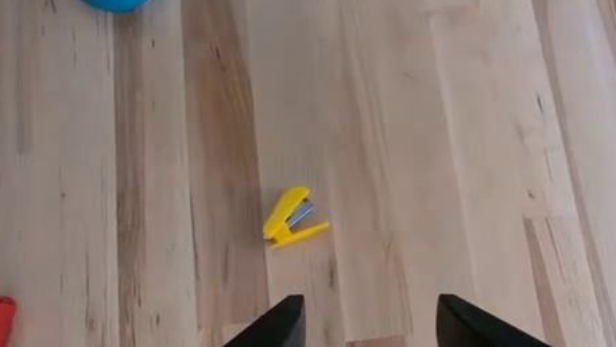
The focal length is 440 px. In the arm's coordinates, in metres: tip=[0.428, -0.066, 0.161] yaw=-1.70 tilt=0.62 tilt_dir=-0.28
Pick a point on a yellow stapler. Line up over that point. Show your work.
Yellow stapler: pixel (294, 219)
Spot straight below the gripper: (323, 335)
Gap right in the image ≈ -0.020 m
Gap up in the image ≈ 0.070 m
Image right, in the arm's axes = (cos(yaw), sin(yaw)) = (cos(-1.70), sin(-1.70)) = (-0.129, -0.992)
Image up, in the arm's axes = (-sin(yaw), cos(yaw)) = (0.992, -0.129)
Move = gap right × image right + gap up × image up = -0.020 × (-0.129, -0.992) + 0.070 × (0.992, -0.129) = (0.072, 0.011) m
New position = tip + move = (0.428, -0.066) + (0.072, 0.011) = (0.500, -0.055) m
Distance to move = √(0.072² + 0.011²) = 0.073 m
Lined up before the move (within 0.02 m)? 0.073 ≥ 0.02, so no
